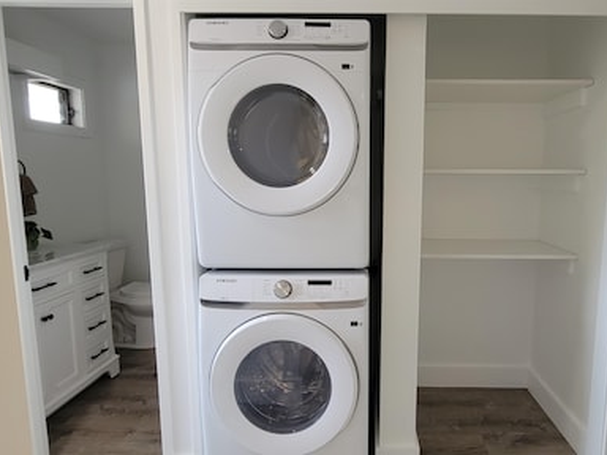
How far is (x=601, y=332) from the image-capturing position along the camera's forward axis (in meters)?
1.44

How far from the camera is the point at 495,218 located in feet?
6.77

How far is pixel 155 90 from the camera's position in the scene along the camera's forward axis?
1.54 metres

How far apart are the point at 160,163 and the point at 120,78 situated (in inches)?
78.5

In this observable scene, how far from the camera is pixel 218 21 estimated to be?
4.55 feet

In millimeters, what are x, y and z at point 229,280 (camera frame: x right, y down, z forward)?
(-243, 185, 1464)

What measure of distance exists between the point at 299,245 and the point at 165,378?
76 centimetres

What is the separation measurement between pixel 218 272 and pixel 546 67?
191cm

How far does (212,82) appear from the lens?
1407mm

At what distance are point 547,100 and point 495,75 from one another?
0.97ft

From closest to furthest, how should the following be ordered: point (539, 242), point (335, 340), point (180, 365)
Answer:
point (335, 340) → point (180, 365) → point (539, 242)

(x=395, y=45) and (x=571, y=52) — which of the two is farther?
(x=571, y=52)

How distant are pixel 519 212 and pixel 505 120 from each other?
50cm

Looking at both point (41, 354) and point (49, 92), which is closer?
point (41, 354)

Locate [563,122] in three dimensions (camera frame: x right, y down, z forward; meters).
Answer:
(1.26, -0.51, 1.77)

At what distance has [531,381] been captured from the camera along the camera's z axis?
2.11 m

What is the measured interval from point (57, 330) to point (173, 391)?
2.84 ft

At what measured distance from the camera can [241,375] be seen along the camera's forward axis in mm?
1515

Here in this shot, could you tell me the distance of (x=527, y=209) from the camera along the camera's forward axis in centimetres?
204

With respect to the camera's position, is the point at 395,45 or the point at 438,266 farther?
the point at 438,266

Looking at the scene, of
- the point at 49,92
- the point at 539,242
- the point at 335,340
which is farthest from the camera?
the point at 49,92

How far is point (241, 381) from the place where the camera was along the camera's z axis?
1519 millimetres

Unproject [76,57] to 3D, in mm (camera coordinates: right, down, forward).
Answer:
(-1496, -1151, 2993)
